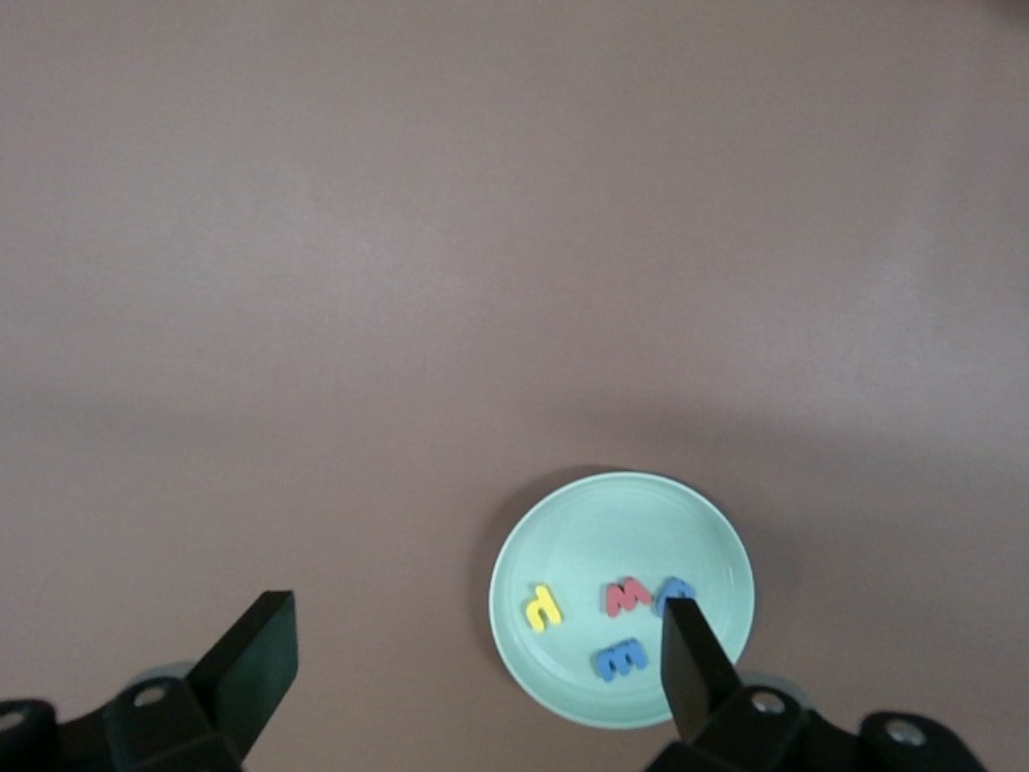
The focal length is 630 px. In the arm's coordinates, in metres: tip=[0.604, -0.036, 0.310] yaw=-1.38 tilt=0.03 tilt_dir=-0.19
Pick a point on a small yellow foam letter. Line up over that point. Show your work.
Small yellow foam letter: pixel (541, 607)
Where the gripper would land: (501, 451)
Error right in the image ≈ 0.028 m
Error up in the image ≈ -0.120 m
Image right, in the arm's axes = (cos(yaw), sin(yaw)) = (cos(-1.38), sin(-1.38)) = (0.190, -0.982)
Image up, in the arm's axes = (-sin(yaw), cos(yaw)) = (0.982, 0.190)
Move = error right × image right + error up × image up = 0.028 × (0.190, -0.982) + (-0.120) × (0.982, 0.190) = (-0.113, -0.050) m
Target = tip + move = (0.604, -0.036) + (-0.113, -0.050) = (0.491, -0.086) m
Length of the move = √((-0.113)² + (-0.050)²) = 0.124 m
Already lined up (within 0.02 m)? 0.124 ≥ 0.02, so no
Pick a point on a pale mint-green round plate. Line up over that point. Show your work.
Pale mint-green round plate: pixel (613, 526)
Where the gripper would land: (501, 451)
Error right in the image ≈ 0.084 m
Error up in the image ≈ -0.060 m
Image right, in the arm's axes = (cos(yaw), sin(yaw)) = (cos(-1.38), sin(-1.38)) = (0.190, -0.982)
Image up, in the arm's axes = (-sin(yaw), cos(yaw)) = (0.982, 0.190)
Move = error right × image right + error up × image up = 0.084 × (0.190, -0.982) + (-0.060) × (0.982, 0.190) = (-0.043, -0.094) m
Target = tip + move = (0.604, -0.036) + (-0.043, -0.094) = (0.561, -0.130) m
Length of the move = √((-0.043)² + (-0.094)²) = 0.103 m
Already lined up (within 0.02 m)? 0.103 ≥ 0.02, so no
